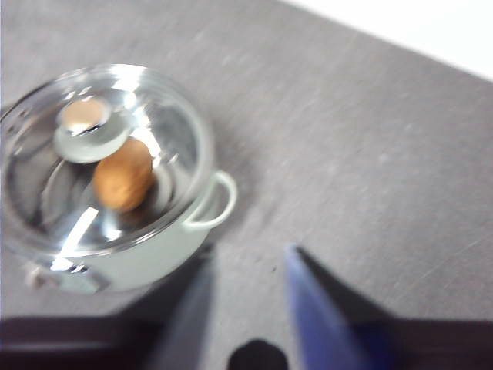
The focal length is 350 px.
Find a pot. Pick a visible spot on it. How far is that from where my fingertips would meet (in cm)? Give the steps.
Where the fingertips would meet: pixel (252, 251), depth ≈ 13.4 cm
Pot: pixel (146, 257), depth ≈ 36.3 cm
Ahead = object depth - fingertip depth = 36.3 - 13.4 = 22.9 cm
Right of the fingertips ≈ -11.0 cm
Down from the fingertips ≈ 5.1 cm
Total distance = √(ahead² + right² + down²) = √(22.9² + (-11.0)² + 5.1²) = 25.9 cm
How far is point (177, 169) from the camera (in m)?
0.454
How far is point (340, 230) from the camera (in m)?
0.490
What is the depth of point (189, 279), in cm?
9.7
